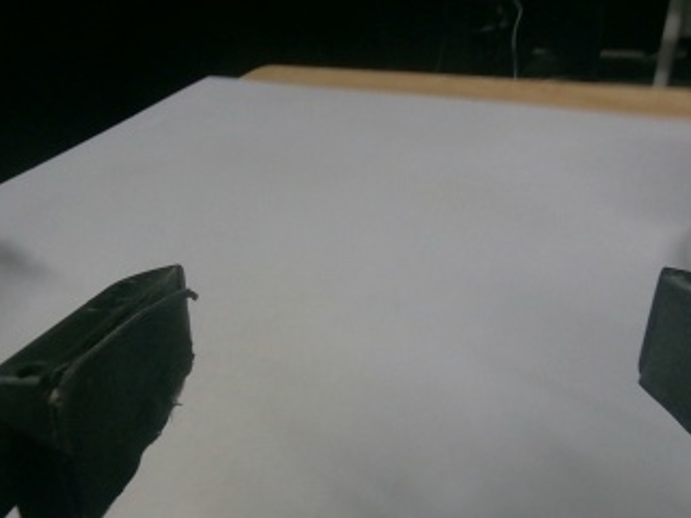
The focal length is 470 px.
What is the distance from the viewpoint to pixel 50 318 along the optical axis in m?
0.304

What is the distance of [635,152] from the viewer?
309 millimetres

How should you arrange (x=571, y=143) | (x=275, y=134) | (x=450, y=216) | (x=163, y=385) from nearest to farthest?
(x=163, y=385)
(x=450, y=216)
(x=571, y=143)
(x=275, y=134)

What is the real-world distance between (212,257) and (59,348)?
0.855 feet

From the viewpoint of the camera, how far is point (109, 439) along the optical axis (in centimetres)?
6.6

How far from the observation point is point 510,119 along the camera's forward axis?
0.378 meters

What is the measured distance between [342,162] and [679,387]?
0.328 metres

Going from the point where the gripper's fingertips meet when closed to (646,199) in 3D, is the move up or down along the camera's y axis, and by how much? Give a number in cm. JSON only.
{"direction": "up", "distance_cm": 4.2}

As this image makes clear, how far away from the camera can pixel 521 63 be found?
1.770 meters

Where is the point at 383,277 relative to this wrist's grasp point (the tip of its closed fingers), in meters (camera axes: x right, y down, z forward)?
(0.008, 0.004, 0.156)

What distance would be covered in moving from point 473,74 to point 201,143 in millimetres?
1501

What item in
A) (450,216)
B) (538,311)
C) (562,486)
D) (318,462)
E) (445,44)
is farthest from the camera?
(445,44)

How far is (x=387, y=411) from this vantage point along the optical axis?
202 millimetres

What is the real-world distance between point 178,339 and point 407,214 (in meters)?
0.241

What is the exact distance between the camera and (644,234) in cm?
24.9

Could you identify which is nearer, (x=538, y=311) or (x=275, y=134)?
(x=538, y=311)

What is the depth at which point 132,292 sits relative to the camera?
0.078 metres

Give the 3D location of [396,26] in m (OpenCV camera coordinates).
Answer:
(0.165, -0.750, 1.503)

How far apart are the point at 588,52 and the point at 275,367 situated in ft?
6.057

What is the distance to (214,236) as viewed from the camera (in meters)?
0.338

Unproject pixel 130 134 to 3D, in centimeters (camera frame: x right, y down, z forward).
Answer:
(-23.9, -13.9, 53.3)

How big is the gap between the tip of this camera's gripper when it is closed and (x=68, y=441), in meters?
0.073

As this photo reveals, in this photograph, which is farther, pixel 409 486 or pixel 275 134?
pixel 275 134

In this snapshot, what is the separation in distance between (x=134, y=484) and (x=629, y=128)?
0.376 meters

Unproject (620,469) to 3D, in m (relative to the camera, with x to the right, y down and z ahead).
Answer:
(0.099, 0.076, 0.163)

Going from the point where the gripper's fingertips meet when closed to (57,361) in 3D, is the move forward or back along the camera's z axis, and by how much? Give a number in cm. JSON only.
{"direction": "back", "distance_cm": 5.1}

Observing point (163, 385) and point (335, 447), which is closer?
point (163, 385)
